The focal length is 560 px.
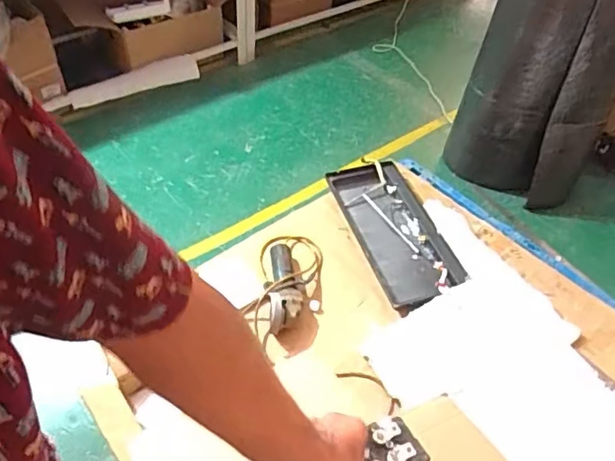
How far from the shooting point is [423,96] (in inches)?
101.33

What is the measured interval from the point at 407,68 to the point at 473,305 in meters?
1.548

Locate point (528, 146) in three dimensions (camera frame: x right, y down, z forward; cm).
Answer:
(80.3, -30.6, 205.4)

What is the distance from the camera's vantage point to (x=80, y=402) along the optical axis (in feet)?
3.597

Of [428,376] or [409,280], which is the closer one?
[428,376]

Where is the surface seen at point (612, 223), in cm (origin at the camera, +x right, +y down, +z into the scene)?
(115.0, -2.5, 214.7)

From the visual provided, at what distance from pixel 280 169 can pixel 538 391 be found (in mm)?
1206

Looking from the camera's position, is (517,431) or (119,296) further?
(517,431)

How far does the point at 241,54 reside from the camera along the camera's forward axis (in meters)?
2.564

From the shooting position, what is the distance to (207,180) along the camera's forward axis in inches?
82.51

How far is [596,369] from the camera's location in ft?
4.889

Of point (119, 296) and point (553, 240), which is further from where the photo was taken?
point (553, 240)

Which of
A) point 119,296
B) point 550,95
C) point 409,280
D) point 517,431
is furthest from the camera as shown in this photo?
point 550,95

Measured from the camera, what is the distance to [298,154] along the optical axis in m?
2.250

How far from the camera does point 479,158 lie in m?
2.151

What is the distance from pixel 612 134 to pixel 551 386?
1330mm

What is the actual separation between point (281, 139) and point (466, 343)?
1213 mm

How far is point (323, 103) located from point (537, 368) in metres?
1.500

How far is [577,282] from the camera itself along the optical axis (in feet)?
5.703

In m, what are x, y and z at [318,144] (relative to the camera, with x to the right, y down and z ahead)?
(0.044, -0.357, 2.298)

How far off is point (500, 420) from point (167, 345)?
47.31 inches

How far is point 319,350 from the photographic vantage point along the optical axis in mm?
1507

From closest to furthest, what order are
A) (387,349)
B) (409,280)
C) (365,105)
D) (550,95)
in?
(387,349) < (409,280) < (550,95) < (365,105)
